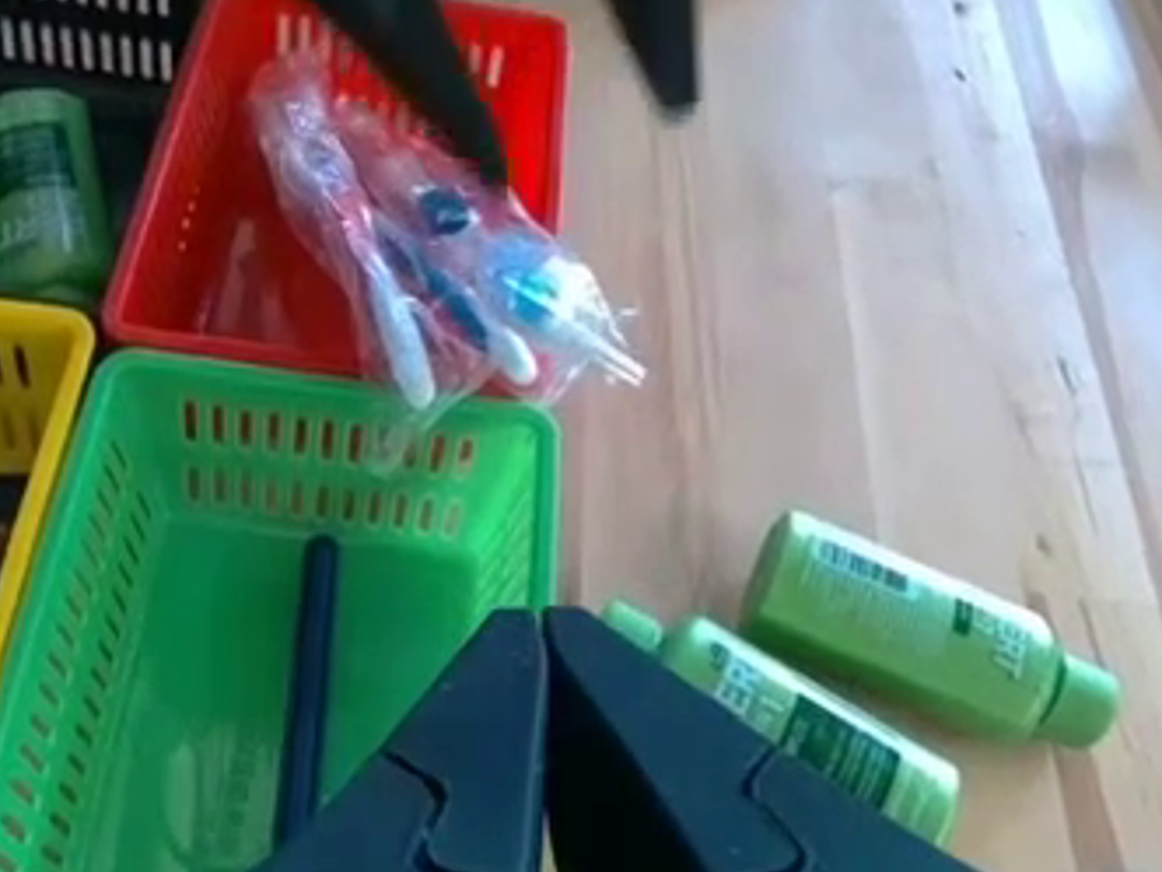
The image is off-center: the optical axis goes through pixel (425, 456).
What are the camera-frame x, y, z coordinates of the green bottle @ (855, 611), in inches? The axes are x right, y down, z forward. (4.3, 1.7, 11.9)
